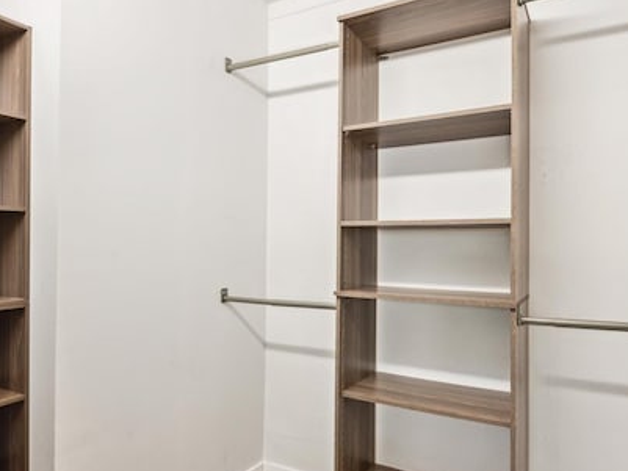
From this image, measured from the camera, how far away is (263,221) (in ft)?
8.52

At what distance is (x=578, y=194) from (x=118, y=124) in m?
1.83

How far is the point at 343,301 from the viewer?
1927 millimetres

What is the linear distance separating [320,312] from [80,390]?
45.5 inches

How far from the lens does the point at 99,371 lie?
1.74 metres

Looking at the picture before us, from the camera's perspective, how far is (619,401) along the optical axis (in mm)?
1713

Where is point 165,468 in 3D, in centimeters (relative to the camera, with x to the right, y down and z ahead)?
(-64, 101, 199)

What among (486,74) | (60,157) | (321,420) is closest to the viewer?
(60,157)

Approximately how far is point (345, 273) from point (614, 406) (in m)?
1.15

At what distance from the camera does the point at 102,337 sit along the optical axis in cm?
175

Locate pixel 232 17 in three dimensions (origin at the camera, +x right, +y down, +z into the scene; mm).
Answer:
(-412, -1107, 2424)

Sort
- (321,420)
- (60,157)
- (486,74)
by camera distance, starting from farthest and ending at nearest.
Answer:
1. (321,420)
2. (486,74)
3. (60,157)

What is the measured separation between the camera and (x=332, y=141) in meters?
2.40

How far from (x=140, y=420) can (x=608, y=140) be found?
2157 mm

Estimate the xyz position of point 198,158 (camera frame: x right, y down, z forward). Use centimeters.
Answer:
(-54, -36, 220)

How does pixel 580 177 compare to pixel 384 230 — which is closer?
pixel 580 177

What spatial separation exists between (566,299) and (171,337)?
165 centimetres

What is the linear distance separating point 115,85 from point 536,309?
1.90m

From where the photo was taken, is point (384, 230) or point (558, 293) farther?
point (384, 230)

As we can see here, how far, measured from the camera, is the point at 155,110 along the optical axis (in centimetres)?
200

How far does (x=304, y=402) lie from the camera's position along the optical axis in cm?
244

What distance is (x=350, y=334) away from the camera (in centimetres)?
197
